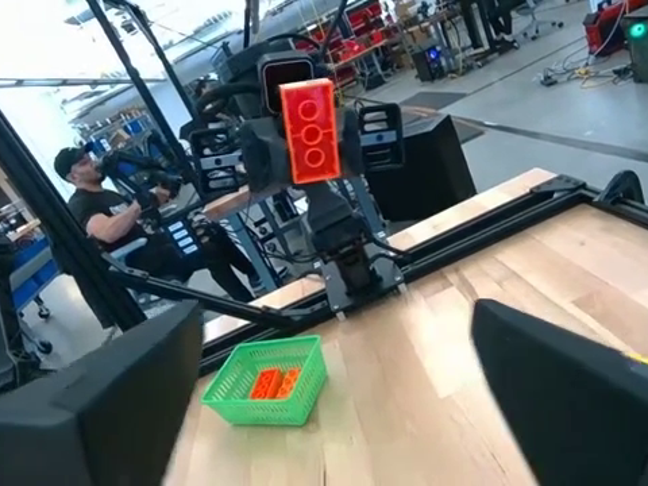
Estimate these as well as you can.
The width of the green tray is 15.6 cm.
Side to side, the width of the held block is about 3.5 cm.
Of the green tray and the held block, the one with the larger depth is the green tray.
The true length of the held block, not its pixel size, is 6.9 cm.
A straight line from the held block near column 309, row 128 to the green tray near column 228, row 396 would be 42.8 cm long.
